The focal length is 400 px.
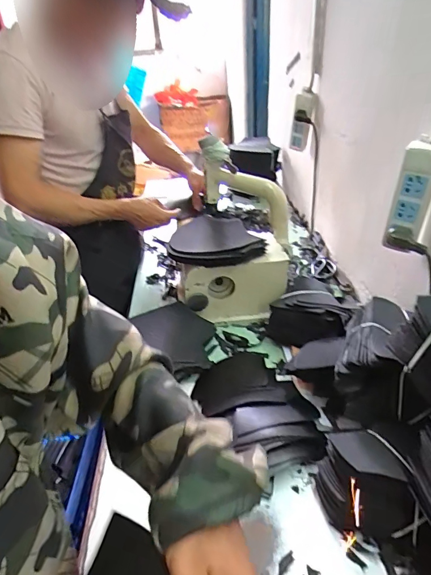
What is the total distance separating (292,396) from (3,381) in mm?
471

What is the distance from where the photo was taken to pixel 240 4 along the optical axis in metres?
2.222

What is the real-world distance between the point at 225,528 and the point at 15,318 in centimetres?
20.7

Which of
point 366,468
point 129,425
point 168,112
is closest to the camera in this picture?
point 129,425

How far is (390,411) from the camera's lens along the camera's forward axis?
55.6 cm

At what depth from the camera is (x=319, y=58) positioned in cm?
99.4

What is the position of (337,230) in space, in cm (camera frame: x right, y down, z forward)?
(35.7, -16.6, 117.2)

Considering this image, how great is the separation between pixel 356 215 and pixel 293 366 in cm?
59.6

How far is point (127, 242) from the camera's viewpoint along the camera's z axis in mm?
1042

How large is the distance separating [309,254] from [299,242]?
0.071 m

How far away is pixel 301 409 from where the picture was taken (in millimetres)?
634

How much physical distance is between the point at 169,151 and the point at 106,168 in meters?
0.206

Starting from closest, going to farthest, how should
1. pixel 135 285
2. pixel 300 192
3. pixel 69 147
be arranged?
1. pixel 69 147
2. pixel 135 285
3. pixel 300 192

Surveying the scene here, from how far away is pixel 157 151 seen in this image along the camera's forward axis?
112.8cm

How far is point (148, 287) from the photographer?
1.013m

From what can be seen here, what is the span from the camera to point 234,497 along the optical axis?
27.9 cm

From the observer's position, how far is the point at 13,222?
0.311 meters

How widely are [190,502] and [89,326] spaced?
0.172m

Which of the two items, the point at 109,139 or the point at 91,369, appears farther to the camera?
the point at 109,139

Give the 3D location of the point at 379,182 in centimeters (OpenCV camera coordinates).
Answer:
(38.8, -24.7, 95.1)

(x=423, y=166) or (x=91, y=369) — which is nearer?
(x=91, y=369)

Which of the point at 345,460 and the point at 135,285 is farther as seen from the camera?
the point at 135,285

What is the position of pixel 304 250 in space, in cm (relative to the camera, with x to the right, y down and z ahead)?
(26.1, -10.7, 117.1)
